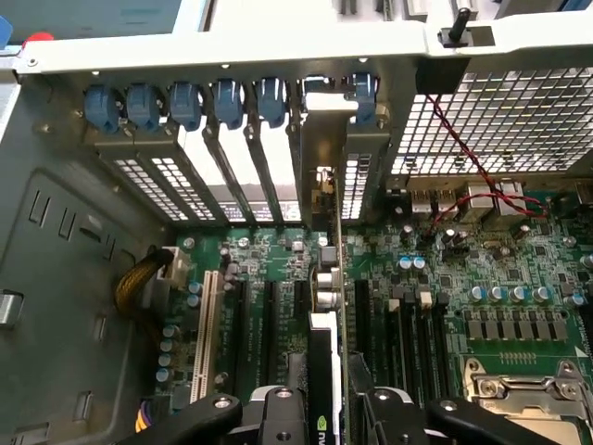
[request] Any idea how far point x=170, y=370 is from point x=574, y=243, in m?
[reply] about 0.287 m
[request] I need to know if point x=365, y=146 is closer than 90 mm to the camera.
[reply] no
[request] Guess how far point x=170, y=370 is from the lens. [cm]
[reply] about 23.7 cm
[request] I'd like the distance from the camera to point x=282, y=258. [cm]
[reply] about 26.4 cm
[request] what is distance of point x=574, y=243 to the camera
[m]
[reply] about 0.250 m
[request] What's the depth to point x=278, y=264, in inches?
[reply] about 10.3 in
